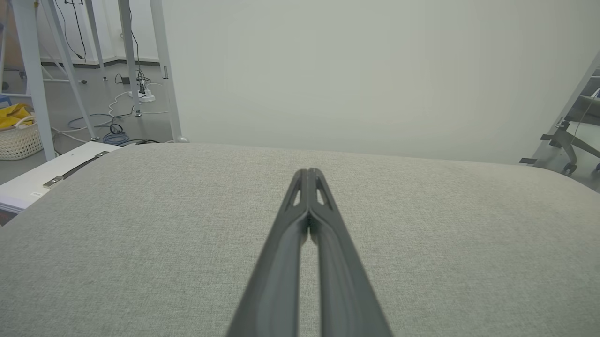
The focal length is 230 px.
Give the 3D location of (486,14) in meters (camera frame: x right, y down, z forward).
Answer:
(0.457, -0.357, 0.534)

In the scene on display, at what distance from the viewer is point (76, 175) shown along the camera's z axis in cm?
36.2

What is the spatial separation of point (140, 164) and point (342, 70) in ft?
1.675

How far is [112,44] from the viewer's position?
7.583 feet

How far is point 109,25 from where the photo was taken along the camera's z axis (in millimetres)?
2223

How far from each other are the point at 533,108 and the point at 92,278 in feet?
3.397

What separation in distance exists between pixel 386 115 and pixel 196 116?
1.868 feet

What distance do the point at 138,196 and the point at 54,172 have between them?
58.3 cm

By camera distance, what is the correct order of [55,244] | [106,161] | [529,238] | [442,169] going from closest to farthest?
[55,244] < [529,238] < [106,161] < [442,169]

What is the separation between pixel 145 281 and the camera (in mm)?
211

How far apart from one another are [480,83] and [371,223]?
0.597 m

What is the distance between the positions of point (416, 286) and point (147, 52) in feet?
9.977

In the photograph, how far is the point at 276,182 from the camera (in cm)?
35.4

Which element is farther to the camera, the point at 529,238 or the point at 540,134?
the point at 540,134

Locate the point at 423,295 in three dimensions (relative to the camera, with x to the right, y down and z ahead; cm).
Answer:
(12.4, 13.6, 22.2)

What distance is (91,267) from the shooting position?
0.713 ft

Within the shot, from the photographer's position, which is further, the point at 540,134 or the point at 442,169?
the point at 540,134

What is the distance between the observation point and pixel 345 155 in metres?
0.473

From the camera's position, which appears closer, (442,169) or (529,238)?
(529,238)

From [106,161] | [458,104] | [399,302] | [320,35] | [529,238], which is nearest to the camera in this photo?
[399,302]

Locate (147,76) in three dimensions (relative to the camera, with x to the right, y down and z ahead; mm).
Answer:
(-1497, -830, 2213)

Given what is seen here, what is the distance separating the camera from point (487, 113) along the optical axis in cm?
66.1

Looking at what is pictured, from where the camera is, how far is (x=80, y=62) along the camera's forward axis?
82.38 inches
